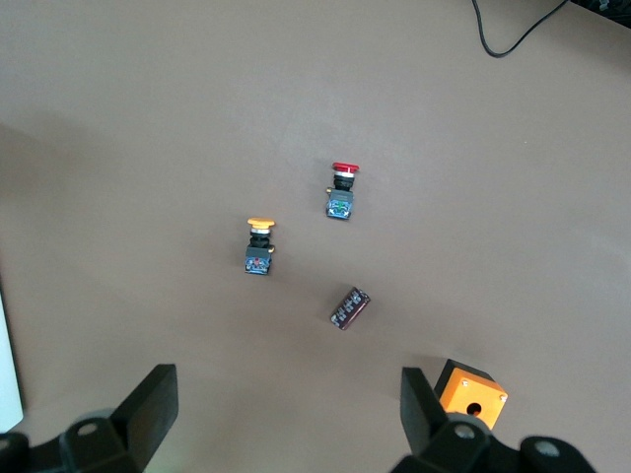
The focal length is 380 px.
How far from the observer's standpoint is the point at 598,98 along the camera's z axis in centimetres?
54.4

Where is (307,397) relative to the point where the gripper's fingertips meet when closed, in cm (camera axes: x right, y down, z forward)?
(-0.7, 19.5, 44.4)

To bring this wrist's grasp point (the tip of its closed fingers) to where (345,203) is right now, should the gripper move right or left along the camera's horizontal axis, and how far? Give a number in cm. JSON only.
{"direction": "right", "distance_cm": 5.0}

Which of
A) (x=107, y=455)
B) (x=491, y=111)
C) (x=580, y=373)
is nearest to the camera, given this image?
(x=107, y=455)

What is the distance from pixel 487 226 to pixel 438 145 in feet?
0.466

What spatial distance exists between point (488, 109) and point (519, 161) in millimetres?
88

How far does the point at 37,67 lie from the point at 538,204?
2.516 feet

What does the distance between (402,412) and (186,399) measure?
56.3cm

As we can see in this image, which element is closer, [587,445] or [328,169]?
[328,169]

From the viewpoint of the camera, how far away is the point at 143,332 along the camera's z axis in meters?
0.601

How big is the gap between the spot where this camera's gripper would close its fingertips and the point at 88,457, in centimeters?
8.3

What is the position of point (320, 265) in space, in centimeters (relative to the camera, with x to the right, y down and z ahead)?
(0.4, 4.2, 58.2)

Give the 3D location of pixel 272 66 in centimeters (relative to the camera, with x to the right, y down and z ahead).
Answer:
(-6.6, -24.8, 54.8)

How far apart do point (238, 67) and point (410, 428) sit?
1.783 ft

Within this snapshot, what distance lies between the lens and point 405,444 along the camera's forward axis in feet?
2.013

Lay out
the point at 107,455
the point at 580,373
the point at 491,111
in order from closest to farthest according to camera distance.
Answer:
the point at 107,455
the point at 491,111
the point at 580,373

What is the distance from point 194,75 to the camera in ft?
1.811

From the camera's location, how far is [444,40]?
1.769ft

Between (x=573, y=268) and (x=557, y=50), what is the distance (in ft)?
1.046

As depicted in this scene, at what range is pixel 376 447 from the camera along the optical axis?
24.23 inches

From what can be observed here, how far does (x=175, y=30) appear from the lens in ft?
1.788

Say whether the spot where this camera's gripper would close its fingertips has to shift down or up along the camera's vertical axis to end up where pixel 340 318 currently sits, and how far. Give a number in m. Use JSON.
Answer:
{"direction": "down", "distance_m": 0.060}

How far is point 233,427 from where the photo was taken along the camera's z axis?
0.616 metres

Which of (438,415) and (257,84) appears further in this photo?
(257,84)

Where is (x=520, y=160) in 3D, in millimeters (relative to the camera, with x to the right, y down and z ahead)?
(297, -115, 557)

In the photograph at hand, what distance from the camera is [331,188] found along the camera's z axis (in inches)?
22.16
